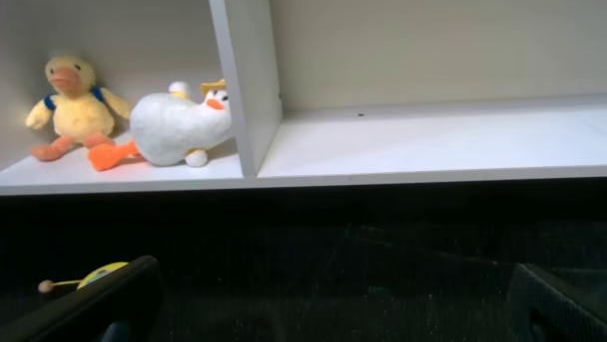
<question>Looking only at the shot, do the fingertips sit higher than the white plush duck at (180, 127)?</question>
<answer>No.</answer>
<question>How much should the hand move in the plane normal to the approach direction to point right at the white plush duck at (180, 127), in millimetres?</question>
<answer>You'd move 144 millimeters to the left and 49 millimeters down.</answer>
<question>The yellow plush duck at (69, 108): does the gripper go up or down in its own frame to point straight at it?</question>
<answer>The gripper should go down.</answer>
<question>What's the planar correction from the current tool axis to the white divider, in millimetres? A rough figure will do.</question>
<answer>70 millimeters to the left and 4 millimeters up.</answer>
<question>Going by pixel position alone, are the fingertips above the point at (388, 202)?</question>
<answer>No.</answer>
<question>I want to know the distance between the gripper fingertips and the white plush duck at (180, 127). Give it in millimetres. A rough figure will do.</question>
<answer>Looks like 278 millimeters.</answer>
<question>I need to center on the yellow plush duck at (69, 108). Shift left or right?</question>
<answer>From what I can see, left.</answer>
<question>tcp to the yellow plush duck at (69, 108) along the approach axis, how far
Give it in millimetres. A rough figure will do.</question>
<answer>Close to 311 millimeters.</answer>
